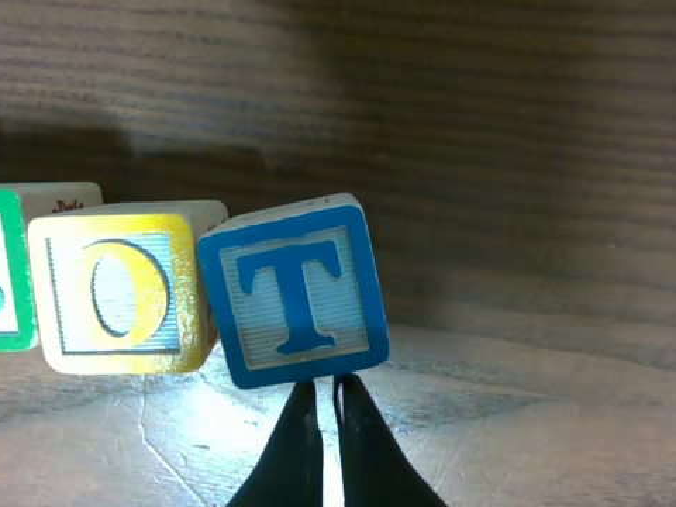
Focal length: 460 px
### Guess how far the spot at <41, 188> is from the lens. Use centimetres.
8.5 cm

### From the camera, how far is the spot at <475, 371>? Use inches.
4.6 in

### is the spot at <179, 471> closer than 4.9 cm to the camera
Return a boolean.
false

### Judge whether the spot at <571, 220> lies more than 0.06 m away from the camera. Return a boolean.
true

